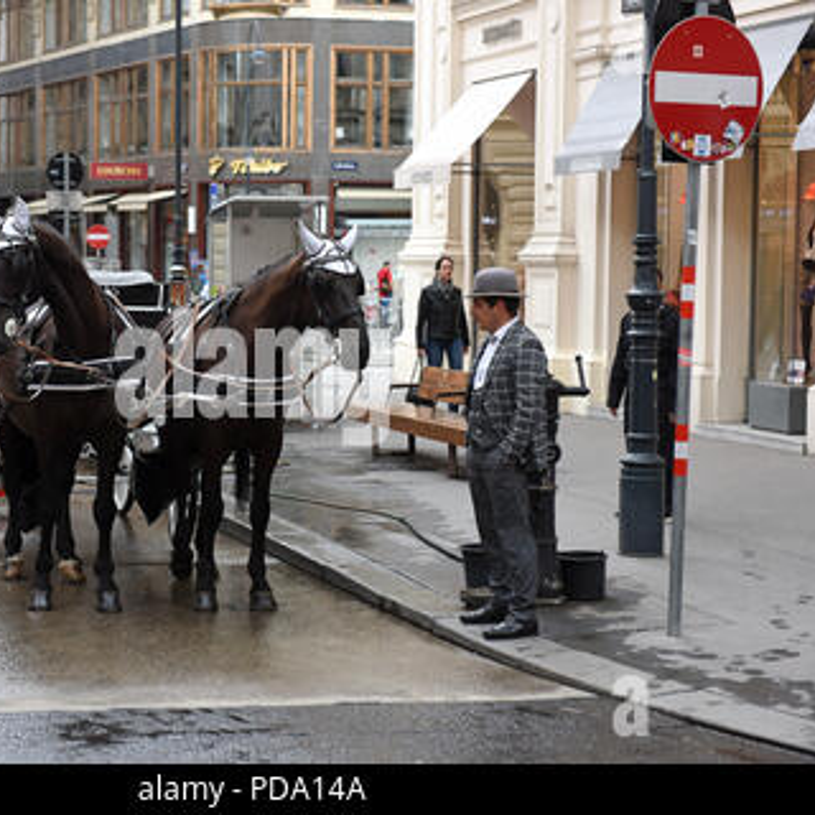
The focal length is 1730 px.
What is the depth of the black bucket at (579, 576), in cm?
976.6
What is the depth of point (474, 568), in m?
9.594
